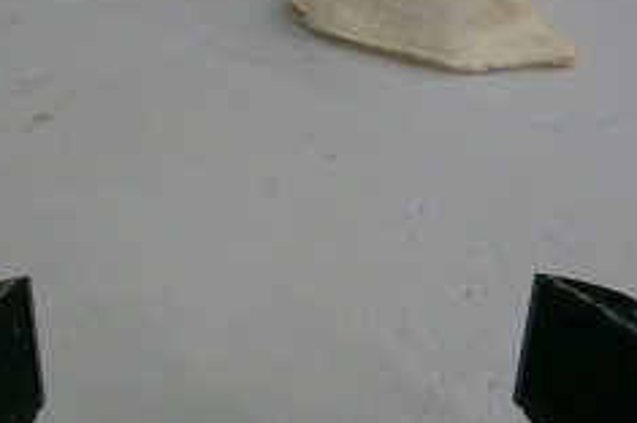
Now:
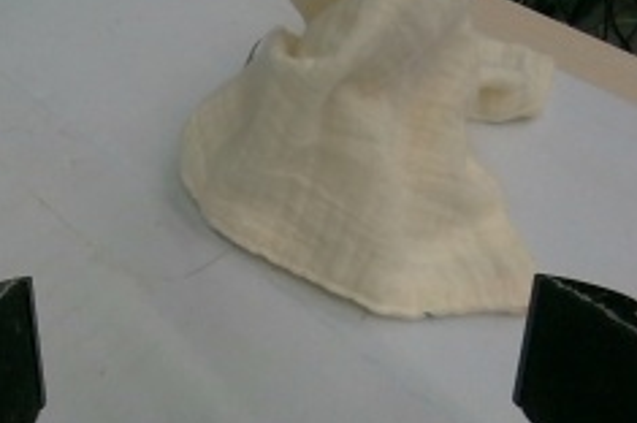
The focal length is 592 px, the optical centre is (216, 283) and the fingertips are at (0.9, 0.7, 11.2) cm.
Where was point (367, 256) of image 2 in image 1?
[441, 21]
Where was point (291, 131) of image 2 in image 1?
out of view
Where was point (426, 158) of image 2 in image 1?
out of view
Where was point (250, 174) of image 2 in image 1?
out of view
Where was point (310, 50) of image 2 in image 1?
out of view
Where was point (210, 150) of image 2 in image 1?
out of view
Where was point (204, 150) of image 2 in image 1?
out of view
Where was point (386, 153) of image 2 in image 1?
out of view
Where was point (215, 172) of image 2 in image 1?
out of view
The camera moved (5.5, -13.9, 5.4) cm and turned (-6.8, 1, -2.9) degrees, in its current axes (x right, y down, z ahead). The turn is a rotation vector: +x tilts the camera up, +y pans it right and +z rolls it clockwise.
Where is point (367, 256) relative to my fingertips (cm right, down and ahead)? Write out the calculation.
Same point in image 1: (441, 21)
Lens distortion: small
Without the rotation = (441, 21) rotated by (6.8, -1, 2.9) degrees = (458, -53)
Parallax in y = -53 - 256 = -309 px
Pixels from centre = -53 - 283 = -336 px
Depth = (focal length · move down - pixels from centre · move ahead) / parallax = (592 · (-13.9) - (-336) · 5.4) / (-309) = (-8228.8 - (-1814.4)) / (-309) = -6414.4 / (-309) = 20.8 cm
Right of the camera = (x - centre x) · depth / focal length = (367 - 216) · 20.8 / 592 = 5.3 cm
Down from the camera = (y - centre y) · depth / focal length = (256 - 283) · 20.8 / 592 = -0.9 cm
From the fingertips = (right, down, depth) - fingertips = (5.3, -0.9, 20.8) - (0.9, 0.7, 11.2) = (4.4, -1.6, 9.6) cm
If I closed now, would that point be between the fingertips? no
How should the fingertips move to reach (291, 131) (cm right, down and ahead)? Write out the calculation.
Same point in image 1: out of view, so can't triangulate
Depth ≈ 19.6 cm
Right of the camera = (x - centre x) · depth / focal length = (291 - 216) · 19.6 / 592 = 2.5 cm
Down from the camera = (y - centre y) · depth / focal length = (131 - 283) · 19.6 / 592 = -5.0 cm
From the fingertips = (right, down, depth) - fingertips = (2.5, -5.0, 19.6) - (0.9, 0.7, 11.2) = (1.6, -5.7, 8.4) cm
If I closed now, would that point be between the fingertips? no
